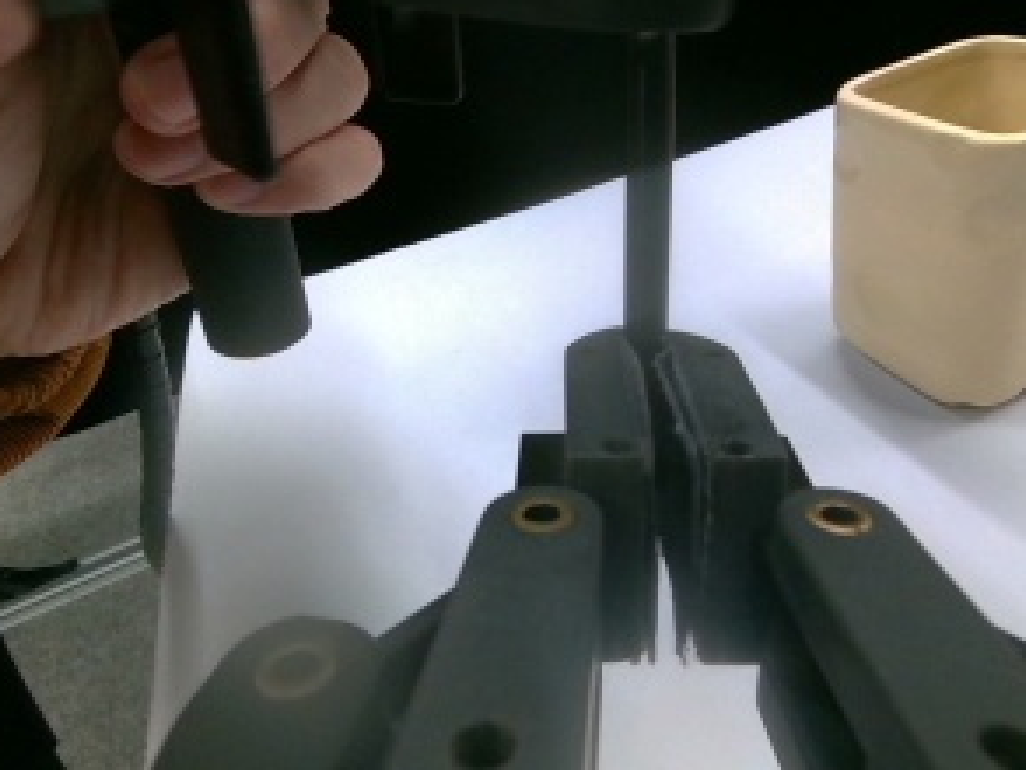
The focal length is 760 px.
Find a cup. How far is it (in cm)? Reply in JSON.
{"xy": [996, 166], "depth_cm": 22.3}
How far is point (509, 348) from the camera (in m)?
0.374
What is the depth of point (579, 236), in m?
0.459
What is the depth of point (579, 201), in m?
0.502
